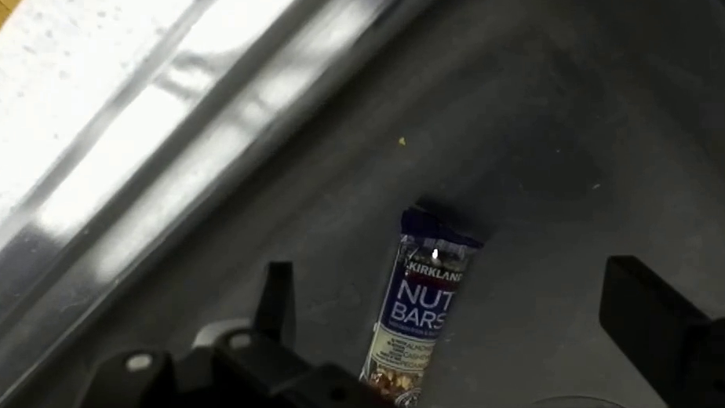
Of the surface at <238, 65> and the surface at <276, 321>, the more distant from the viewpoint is the surface at <238, 65>.
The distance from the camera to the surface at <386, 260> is 32 cm.
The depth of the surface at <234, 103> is 18 cm.
